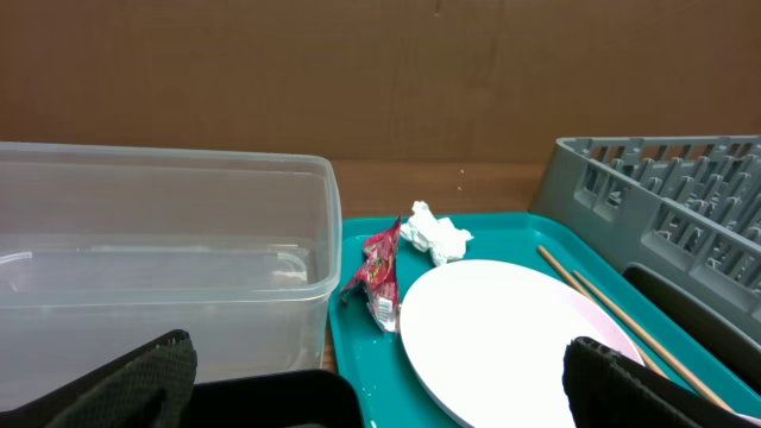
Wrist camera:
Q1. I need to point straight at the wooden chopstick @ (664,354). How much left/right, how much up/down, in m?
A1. Shift 0.239 metres right and 0.176 metres down.

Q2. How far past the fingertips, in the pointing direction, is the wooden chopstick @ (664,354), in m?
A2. 0.168 metres or so.

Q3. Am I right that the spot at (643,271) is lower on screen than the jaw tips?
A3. No.

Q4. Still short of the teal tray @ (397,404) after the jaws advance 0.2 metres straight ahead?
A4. No.

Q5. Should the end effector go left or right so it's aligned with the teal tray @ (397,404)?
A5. Right, that's it.

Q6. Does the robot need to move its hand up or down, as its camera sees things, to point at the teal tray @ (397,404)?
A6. Down, as the camera sees it.

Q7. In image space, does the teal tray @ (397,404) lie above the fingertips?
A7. No.

